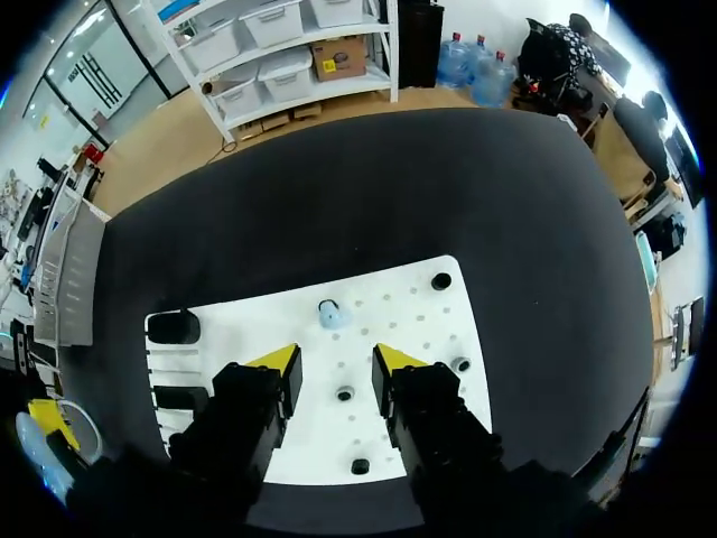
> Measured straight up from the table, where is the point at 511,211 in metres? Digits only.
0.000
